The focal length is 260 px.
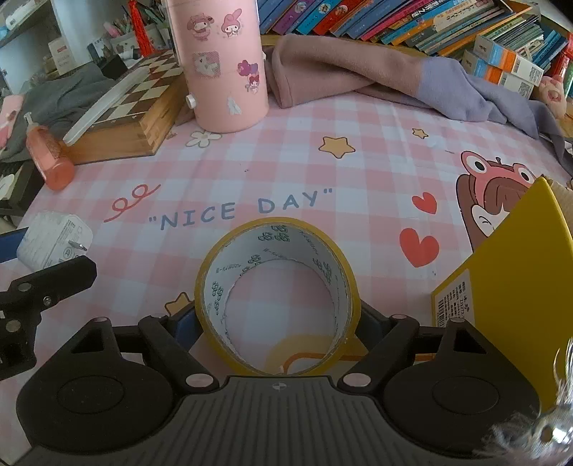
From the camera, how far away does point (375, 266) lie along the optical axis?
178 millimetres

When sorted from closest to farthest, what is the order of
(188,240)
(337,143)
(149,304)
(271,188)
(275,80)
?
(149,304)
(188,240)
(271,188)
(337,143)
(275,80)

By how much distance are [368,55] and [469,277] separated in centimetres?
29.2

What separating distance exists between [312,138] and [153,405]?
259 mm

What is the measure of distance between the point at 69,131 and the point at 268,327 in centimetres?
30.2

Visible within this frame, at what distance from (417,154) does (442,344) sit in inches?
8.99

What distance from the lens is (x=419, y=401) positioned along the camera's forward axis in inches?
1.78

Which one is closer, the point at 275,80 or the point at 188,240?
the point at 188,240

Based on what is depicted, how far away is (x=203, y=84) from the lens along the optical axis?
0.22 metres

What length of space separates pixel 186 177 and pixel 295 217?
0.368 feet

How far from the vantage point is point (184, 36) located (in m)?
0.18

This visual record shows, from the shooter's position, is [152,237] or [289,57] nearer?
[152,237]

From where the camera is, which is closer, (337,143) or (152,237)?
(152,237)

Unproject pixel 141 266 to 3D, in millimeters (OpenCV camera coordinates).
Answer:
(-105, 22, 189)

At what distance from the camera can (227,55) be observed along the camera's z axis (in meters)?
0.20

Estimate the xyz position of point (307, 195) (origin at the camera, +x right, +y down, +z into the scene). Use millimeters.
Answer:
(25, -35, 215)

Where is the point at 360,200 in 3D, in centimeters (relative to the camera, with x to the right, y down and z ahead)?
(6.8, -3.1, 21.0)

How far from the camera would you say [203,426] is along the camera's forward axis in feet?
0.14

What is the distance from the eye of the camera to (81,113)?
29.1cm

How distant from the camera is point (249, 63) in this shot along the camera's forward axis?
21.5 centimetres

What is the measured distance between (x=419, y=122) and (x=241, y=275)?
27.5cm

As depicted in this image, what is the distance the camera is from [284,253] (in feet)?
0.52

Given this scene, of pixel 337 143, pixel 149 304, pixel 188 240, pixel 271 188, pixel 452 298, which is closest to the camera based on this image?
pixel 452 298
